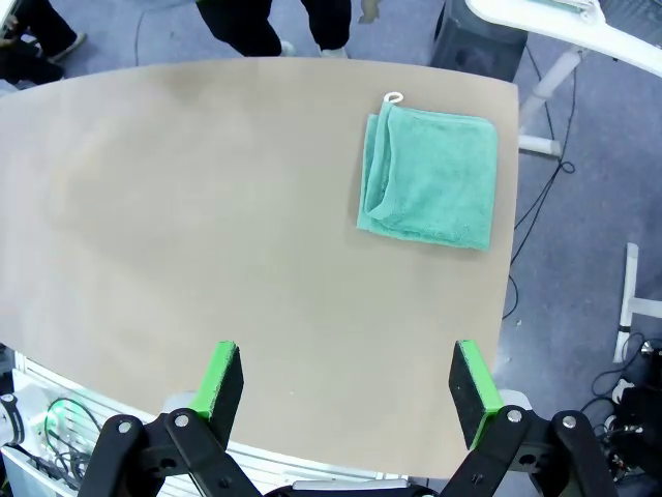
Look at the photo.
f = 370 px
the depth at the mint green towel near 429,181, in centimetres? 45 cm
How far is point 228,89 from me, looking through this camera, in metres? 0.54 m
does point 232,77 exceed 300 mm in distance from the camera yes
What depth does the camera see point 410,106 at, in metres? 0.50 m
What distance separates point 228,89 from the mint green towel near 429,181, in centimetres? 35 cm
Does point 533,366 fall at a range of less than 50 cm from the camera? no
